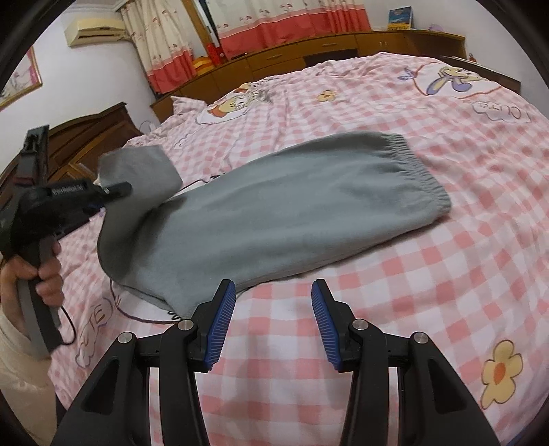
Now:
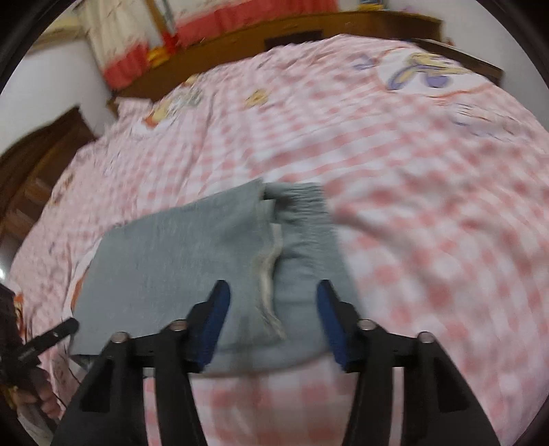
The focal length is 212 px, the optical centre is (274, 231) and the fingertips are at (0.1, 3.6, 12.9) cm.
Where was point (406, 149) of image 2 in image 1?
[447, 127]
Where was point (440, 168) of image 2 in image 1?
[471, 138]
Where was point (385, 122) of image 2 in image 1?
[429, 113]
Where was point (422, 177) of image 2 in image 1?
[460, 141]
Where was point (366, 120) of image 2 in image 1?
[417, 111]
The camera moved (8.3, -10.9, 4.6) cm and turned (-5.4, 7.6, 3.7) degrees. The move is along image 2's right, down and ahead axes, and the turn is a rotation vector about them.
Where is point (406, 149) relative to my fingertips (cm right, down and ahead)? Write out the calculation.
In image 1: (447, 127)
Lens distortion: too large to triangulate
Estimated depth: about 18.9 cm
Right of the camera: about 14.5 cm
Down from the camera: about -9.1 cm
From the fingertips = (right, down, depth) - fingertips = (14.5, -9.1, 18.9) - (0.1, 3.6, 12.9) = (14.4, -12.7, 6.0) cm
If I closed now, would that point be between the fingertips? no
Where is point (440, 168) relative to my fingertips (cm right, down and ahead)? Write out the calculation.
In image 1: (471, 138)
Lens distortion: too large to triangulate
Estimated depth: about 16.3 cm
Right of the camera: about 17.2 cm
Down from the camera: about -6.5 cm
From the fingertips = (right, down, depth) - fingertips = (17.2, -6.5, 16.3) - (0.1, 3.6, 12.9) = (17.1, -10.1, 3.4) cm
If I closed now, would that point be between the fingertips? no
